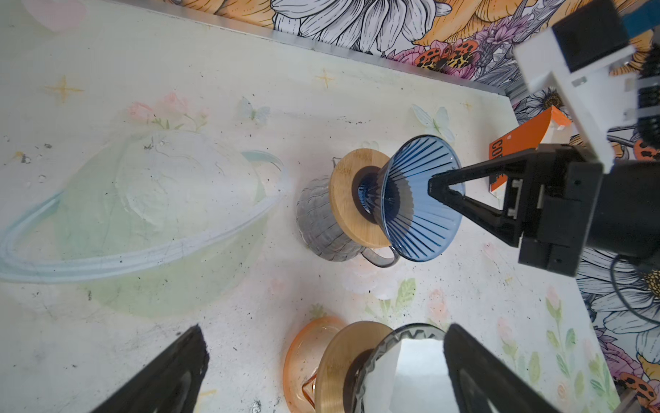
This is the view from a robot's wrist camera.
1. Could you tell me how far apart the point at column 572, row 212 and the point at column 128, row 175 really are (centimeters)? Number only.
37.4
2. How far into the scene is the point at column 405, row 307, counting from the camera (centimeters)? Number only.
36.4
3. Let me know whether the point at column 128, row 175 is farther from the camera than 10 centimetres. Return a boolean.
true
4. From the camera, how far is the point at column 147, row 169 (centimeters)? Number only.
26.8
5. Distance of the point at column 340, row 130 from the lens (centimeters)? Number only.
39.8
